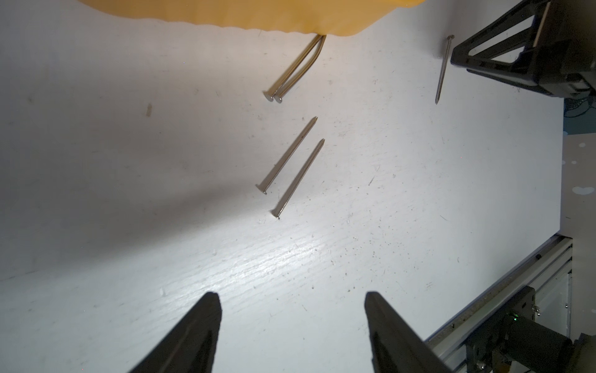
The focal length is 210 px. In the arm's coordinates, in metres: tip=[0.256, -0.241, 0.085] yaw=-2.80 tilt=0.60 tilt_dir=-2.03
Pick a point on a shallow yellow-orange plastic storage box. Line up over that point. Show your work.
Shallow yellow-orange plastic storage box: at (338, 17)
Where the gripper would land: (252, 246)
Error right in the image ≈ 0.053 m
Error up in the image ≈ 0.152 m
Image right, in the arm's axes = (cos(yaw), sin(yaw)) = (cos(-2.80), sin(-2.80)) = (-0.942, -0.335)
Image up, in the arm's axes = (-sin(yaw), cos(yaw)) = (0.335, -0.942)
Move = error right · image right + error up · image up = 0.053 · (-0.942, -0.335) + 0.152 · (0.335, -0.942) = (0.001, -0.161) m
Target = tip + move = (0.256, -0.241) + (0.001, -0.161) = (0.257, -0.402) m
Length of the move = √(0.001² + (-0.161)²) = 0.161 m
Already lined up (within 0.02 m)? 0.161 ≥ 0.02, so no
